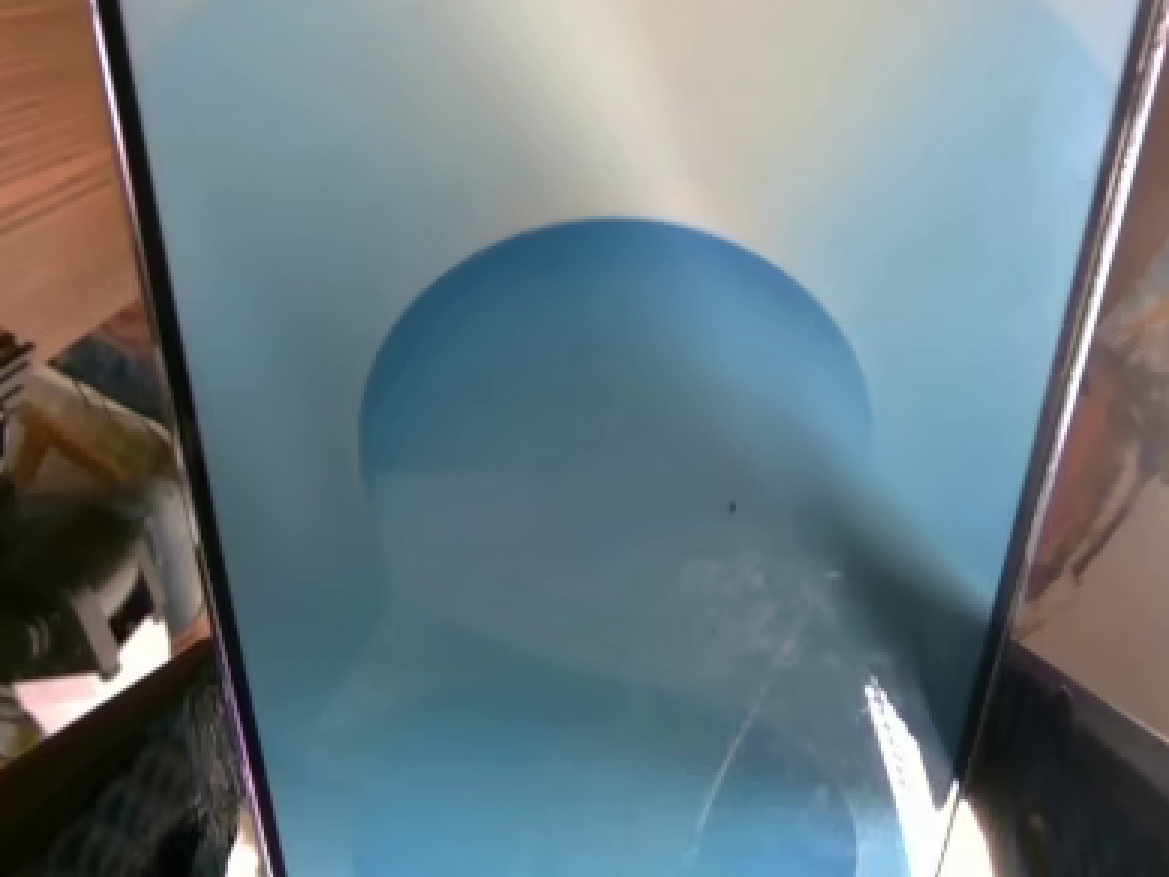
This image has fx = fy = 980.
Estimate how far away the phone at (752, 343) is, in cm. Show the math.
True size ≈ 7.2 cm
Edges: (160, 343), (1083, 343)
Apparent size = 1083 − 160 = 923 px
Distance = focal length × true size / apparent size = 980 × 7.2 / 923 = 7.6 cm
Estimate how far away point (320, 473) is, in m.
0.082
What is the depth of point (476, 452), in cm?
8.1
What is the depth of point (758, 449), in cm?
8.1
